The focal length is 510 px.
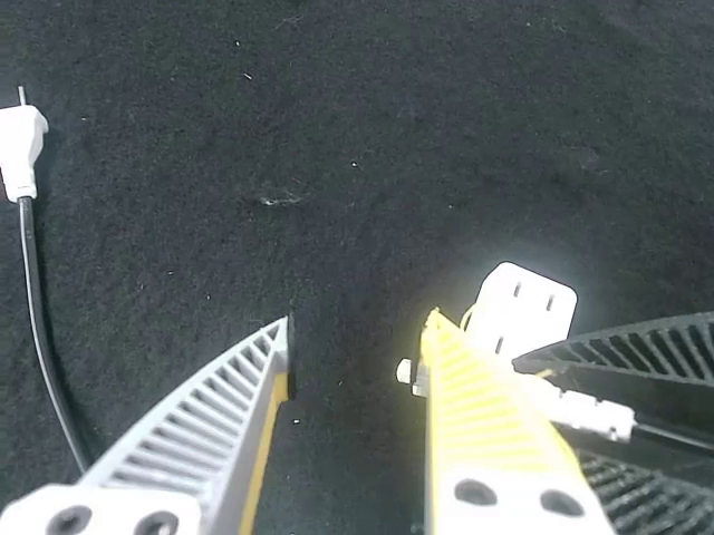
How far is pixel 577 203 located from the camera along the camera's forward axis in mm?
214

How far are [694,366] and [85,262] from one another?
0.625 feet

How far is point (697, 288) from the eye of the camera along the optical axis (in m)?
0.20

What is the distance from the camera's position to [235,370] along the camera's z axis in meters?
0.10

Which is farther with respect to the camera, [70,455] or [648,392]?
[70,455]

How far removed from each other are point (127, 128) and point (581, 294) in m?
0.20

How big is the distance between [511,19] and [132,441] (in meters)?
0.26

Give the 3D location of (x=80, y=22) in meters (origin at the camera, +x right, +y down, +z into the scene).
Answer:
(-0.124, -0.112, 0.240)

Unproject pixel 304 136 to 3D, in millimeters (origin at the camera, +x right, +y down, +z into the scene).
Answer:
(-17, -54, 220)

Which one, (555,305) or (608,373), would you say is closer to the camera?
(608,373)

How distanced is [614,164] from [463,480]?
19.4 cm

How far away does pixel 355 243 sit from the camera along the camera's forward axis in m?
0.20

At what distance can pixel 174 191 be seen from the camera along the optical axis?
0.20 metres

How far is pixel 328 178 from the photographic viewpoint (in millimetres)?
212

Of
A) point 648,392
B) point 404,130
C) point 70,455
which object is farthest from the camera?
point 404,130

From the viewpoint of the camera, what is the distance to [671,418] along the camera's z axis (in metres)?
0.11

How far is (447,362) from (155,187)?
15.0 centimetres

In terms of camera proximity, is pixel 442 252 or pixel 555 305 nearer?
pixel 555 305

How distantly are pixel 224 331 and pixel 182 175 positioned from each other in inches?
2.73

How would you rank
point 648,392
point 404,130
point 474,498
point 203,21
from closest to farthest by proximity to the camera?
point 474,498 → point 648,392 → point 404,130 → point 203,21

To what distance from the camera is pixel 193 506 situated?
69mm

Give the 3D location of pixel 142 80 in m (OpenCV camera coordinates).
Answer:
(-0.090, -0.080, 0.227)

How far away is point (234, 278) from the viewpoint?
19.1 centimetres
